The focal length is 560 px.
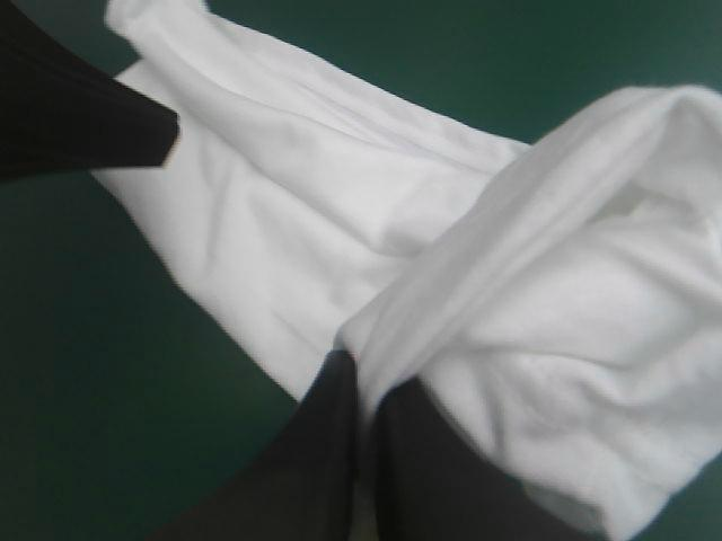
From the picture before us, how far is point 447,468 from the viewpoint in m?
0.076

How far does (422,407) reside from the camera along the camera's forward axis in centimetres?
9.4

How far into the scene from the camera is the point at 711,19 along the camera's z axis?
0.833 feet

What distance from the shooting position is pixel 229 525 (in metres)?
0.061

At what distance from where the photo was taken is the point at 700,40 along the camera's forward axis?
9.99 inches

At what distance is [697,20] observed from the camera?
0.256 meters

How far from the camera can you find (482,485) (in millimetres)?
72

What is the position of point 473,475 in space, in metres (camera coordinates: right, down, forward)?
(0.015, 0.031, 0.075)

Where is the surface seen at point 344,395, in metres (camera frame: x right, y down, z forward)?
(-0.003, 0.026, 0.098)

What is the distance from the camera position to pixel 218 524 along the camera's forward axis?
0.061 meters

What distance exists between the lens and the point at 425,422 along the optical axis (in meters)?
0.089

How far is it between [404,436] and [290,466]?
1.8cm

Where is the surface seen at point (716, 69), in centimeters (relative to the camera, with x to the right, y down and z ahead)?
(15.7, -7.7, 24.8)
